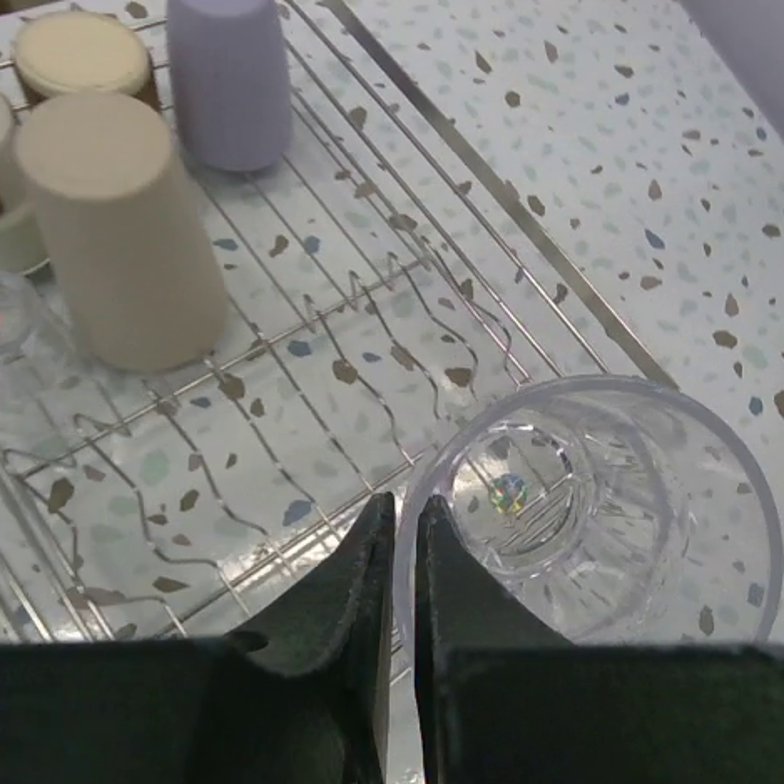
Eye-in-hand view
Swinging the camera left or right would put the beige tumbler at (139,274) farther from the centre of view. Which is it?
right
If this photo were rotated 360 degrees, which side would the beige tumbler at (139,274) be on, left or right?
left
